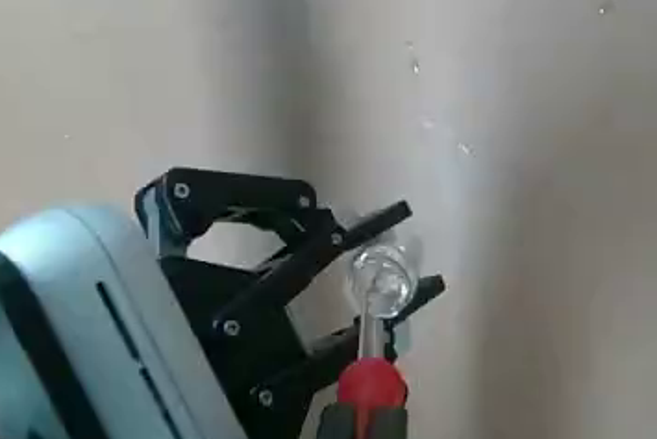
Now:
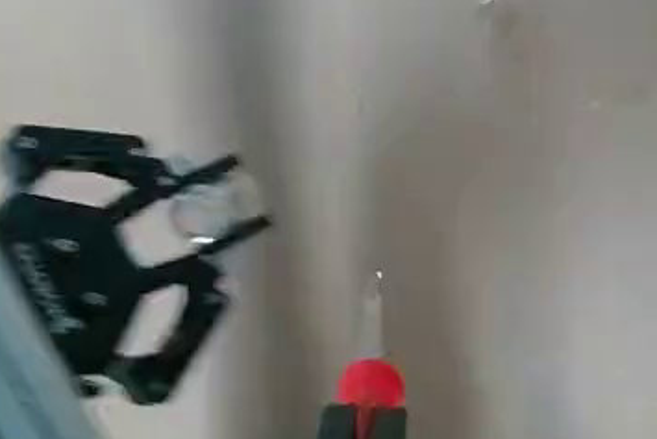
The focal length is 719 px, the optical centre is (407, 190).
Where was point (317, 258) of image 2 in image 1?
hidden
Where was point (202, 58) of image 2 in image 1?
[236, 4]
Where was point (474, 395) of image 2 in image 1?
[524, 387]
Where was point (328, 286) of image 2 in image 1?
hidden
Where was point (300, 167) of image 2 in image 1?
[341, 128]
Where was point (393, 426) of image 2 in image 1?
on the gripper
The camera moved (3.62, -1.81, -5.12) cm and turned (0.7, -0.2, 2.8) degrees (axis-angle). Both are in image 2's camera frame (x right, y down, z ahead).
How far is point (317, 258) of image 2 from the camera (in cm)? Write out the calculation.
In image 1: hidden, so can't triangulate
Estimated depth ≈ 56.8 cm
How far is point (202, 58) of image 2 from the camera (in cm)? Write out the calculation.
In image 1: (236, 4)
Lens distortion: small
With the camera's turn undone = (236, 4) rotated by (-0.7, 0.2, -2.8) degrees = (231, 22)
Parallax in y = 22 − 58 = -36 px
Pixels from centre = 22 − 190 = -168 px
Depth = (focal length × move down − pixels from centre × move ahead) ÷ parallax = (719 × (-1.81) − (-168) × (-5.12)) ÷ (-36) = (-1301.39 − 860.16) ÷ (-36) = -2161.55 ÷ (-36) = 60.0 cm
